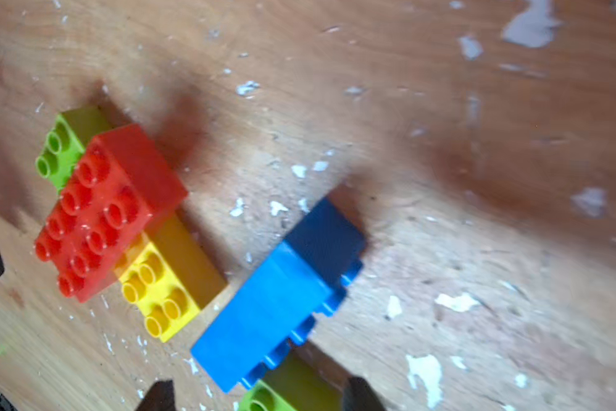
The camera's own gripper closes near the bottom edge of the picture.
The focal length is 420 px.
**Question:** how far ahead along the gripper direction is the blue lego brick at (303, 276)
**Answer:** 28 mm

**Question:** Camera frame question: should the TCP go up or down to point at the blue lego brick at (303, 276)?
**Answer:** up

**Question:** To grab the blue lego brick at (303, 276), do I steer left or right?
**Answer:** right

